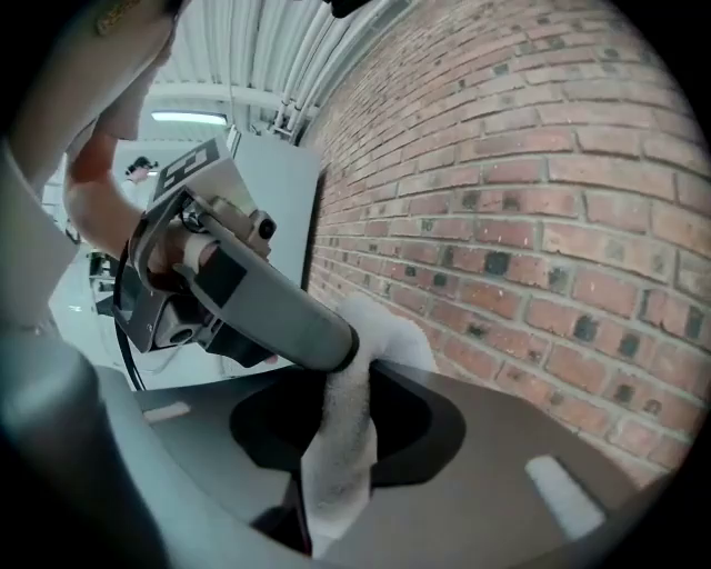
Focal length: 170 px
What's the camera depth reading for the spot at (x=398, y=191)?
=> 45.3 centimeters or so.
What's the camera depth reading for the spot at (x=390, y=273)?
=> 47.2 centimeters or so.
What's the camera depth reading for the spot at (x=314, y=322)?
=> 7.5 centimeters or so.
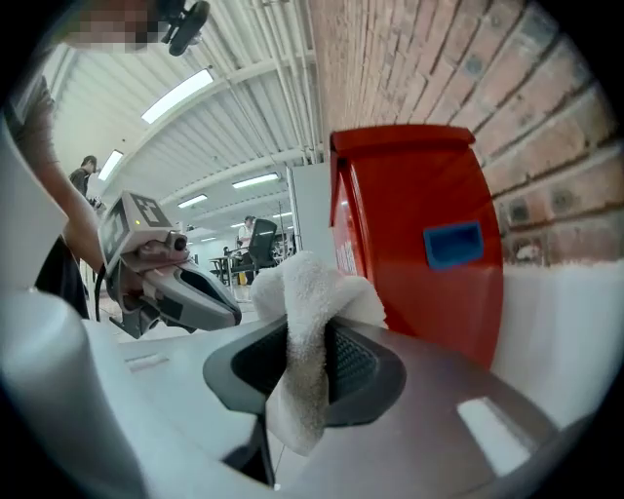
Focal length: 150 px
What's the camera depth reading for the box @ (x=409, y=244)?
=> 11.3 centimeters or so.
What's the camera depth reading for the cloth @ (x=307, y=321)?
=> 8.2 centimeters or so.
What's the camera depth reading for the spot at (x=354, y=294)?
=> 9.5 centimeters or so.
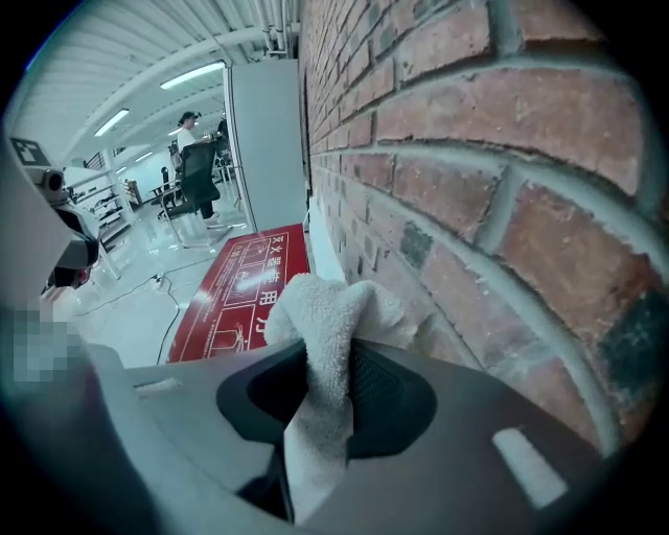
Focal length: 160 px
What's the camera depth reading for the white cloth @ (x=322, y=315)?
=> 9.5 centimeters or so.
What's the camera depth reading for the spot at (x=336, y=359)?
=> 8.1 centimeters or so.
What's the camera depth reading for the spot at (x=195, y=259)?
=> 118.7 centimeters or so.
